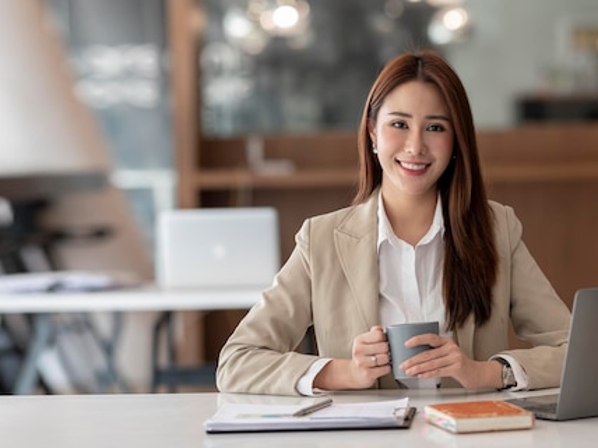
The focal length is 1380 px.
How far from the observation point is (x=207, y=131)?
771 centimetres

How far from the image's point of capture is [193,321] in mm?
7412

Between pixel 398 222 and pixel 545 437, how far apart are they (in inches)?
29.5

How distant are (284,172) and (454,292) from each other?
485 centimetres

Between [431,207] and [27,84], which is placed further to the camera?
[27,84]

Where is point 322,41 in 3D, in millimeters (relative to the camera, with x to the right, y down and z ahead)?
(132, -1047, 7915)

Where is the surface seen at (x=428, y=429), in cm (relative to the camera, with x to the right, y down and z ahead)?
(19, 31, 208)

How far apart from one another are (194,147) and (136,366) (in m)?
1.23

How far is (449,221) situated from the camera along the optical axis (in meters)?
2.63

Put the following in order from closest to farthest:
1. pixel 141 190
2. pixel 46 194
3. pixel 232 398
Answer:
pixel 232 398 < pixel 46 194 < pixel 141 190

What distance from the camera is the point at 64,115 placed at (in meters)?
7.51

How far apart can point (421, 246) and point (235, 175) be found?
4.65 meters

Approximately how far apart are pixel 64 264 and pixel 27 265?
306 millimetres

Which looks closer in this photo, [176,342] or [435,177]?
[435,177]

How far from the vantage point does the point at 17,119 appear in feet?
23.8

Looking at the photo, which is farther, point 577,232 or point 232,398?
point 577,232

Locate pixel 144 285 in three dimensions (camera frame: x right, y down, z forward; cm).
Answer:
(-61, 24, 547)

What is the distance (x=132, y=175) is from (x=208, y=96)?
1450 mm

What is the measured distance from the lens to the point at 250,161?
7.62 metres

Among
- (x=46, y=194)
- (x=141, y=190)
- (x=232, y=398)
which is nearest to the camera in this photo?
(x=232, y=398)

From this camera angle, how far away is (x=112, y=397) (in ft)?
8.07

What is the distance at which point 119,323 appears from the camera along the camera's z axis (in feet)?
22.1

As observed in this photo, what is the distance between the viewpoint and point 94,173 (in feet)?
24.6
